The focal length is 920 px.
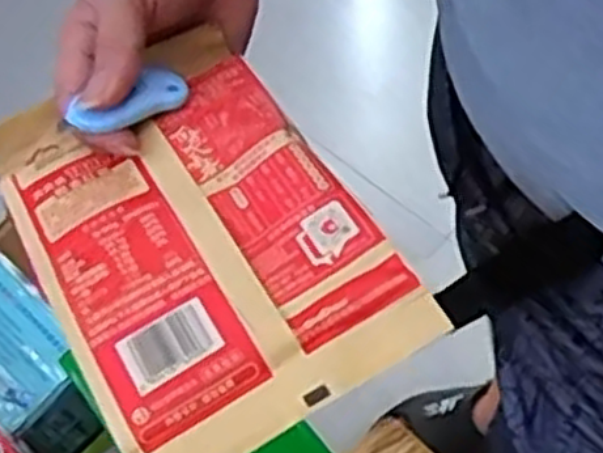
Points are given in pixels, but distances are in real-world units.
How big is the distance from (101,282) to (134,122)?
0.081 metres

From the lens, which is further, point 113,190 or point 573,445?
point 573,445

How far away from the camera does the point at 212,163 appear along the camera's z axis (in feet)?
1.319

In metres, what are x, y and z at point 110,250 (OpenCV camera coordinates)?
(-0.079, 0.010, 0.382)

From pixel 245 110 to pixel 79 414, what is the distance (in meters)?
0.758

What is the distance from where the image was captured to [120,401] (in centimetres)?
34.5

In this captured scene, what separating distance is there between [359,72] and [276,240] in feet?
5.071

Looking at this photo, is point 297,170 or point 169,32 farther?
point 169,32

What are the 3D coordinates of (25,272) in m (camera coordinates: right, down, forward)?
(-0.315, 0.053, 1.061)

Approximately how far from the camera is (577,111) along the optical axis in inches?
14.62

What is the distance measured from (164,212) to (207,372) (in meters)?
0.079

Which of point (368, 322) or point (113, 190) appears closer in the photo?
point (368, 322)

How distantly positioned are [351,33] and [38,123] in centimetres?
145.8

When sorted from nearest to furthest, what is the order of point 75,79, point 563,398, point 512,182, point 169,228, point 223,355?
point 223,355
point 169,228
point 75,79
point 512,182
point 563,398

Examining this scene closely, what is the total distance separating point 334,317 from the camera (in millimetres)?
348

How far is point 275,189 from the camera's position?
0.384 m

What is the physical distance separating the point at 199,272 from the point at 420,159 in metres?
1.610

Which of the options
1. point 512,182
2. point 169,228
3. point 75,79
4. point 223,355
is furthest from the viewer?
point 512,182

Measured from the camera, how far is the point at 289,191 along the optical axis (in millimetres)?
380

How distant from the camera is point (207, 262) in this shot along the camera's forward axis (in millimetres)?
369

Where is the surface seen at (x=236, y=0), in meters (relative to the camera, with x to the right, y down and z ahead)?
(-0.032, -0.111, 0.458)

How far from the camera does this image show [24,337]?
39.64 inches

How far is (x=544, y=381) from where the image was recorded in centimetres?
58.5
